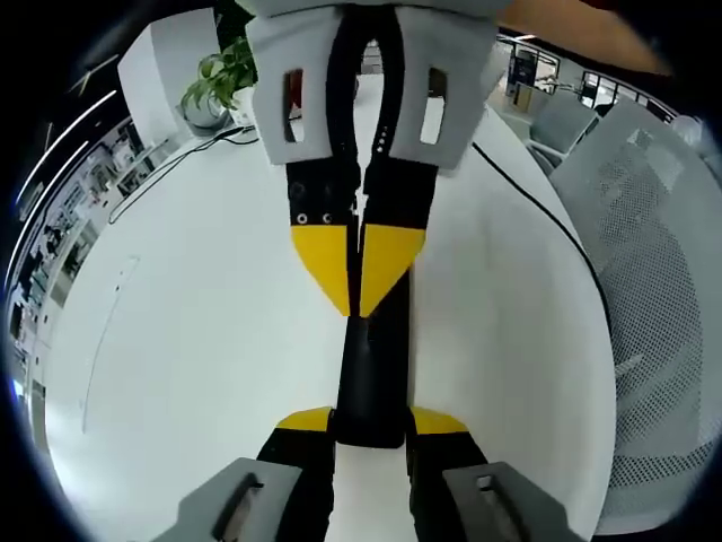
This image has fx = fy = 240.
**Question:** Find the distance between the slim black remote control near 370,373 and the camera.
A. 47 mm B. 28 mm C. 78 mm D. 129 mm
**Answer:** D. 129 mm

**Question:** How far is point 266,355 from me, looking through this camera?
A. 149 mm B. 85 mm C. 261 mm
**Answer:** A. 149 mm

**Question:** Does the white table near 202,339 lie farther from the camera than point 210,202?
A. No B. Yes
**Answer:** A. No

